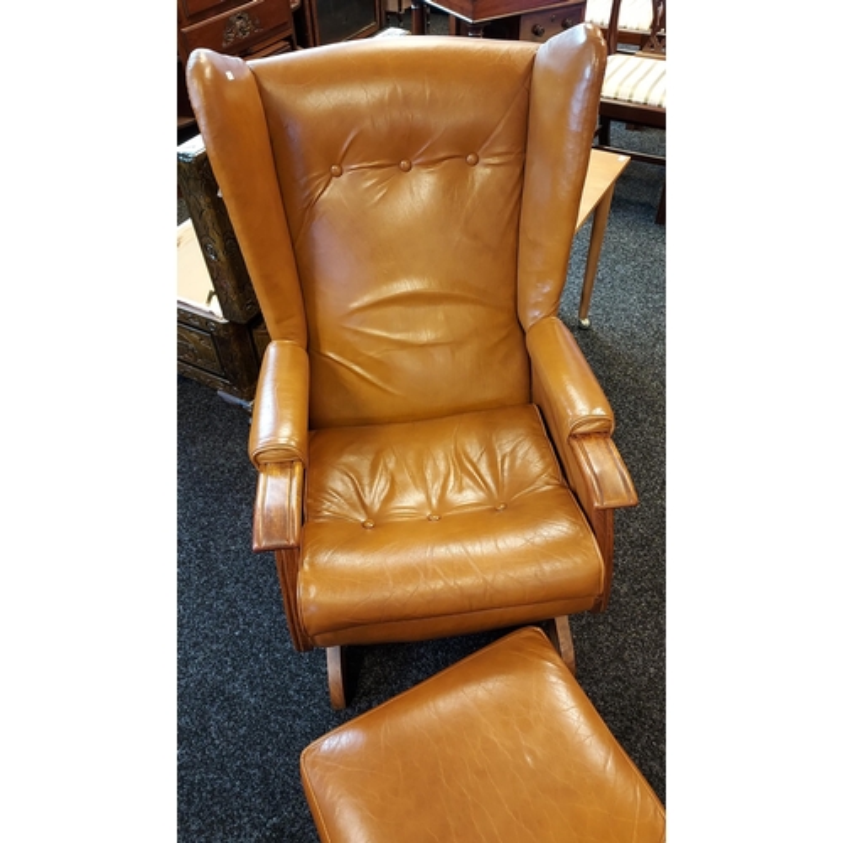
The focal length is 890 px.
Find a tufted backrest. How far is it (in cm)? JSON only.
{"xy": [405, 209], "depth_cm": 183.4}
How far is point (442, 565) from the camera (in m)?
1.592
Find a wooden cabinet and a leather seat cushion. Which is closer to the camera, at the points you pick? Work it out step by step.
Wooden cabinet: at (213, 287), depth ≈ 216.6 cm
Leather seat cushion: at (440, 530), depth ≈ 165.8 cm
Comparison: 165.8 < 216.6
Closer to the camera: leather seat cushion
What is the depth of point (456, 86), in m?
1.747
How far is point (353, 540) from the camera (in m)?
1.647
